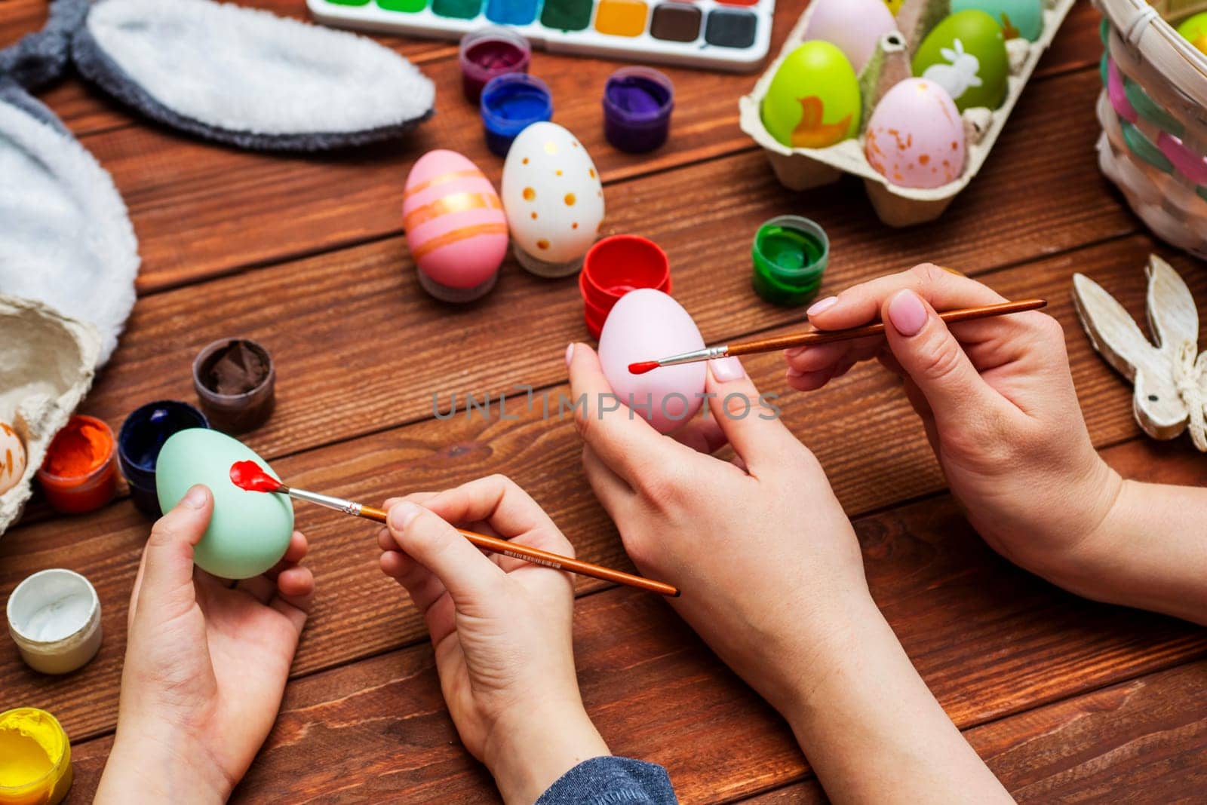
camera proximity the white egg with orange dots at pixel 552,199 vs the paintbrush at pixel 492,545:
The paintbrush.
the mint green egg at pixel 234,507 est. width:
36 mm.
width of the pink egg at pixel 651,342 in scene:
36 mm.
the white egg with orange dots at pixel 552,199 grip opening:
39 mm.
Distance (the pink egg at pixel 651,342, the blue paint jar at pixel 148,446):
192 mm.
